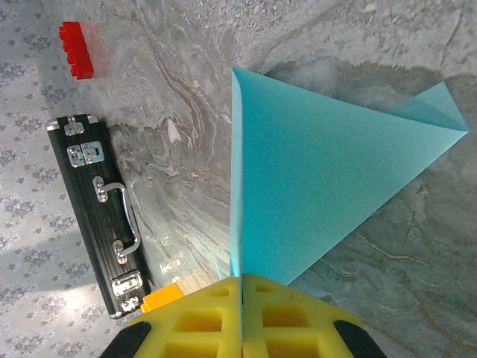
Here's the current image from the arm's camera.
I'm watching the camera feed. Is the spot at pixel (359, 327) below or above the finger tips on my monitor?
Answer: below
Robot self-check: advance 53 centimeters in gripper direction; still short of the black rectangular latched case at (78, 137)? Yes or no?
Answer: no
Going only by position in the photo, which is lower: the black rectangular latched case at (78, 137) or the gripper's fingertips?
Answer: the gripper's fingertips
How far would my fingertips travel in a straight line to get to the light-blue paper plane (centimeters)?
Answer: approximately 4.9 centimeters
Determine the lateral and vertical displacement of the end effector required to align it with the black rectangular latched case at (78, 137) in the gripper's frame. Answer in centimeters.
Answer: left by 21.1 centimeters / down by 4.0 centimeters
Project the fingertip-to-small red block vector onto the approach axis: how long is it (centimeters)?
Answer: approximately 34.1 centimeters
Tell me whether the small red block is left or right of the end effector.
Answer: left
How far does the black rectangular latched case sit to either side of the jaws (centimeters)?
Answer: left by 21.1 centimeters
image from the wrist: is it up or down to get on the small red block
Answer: up
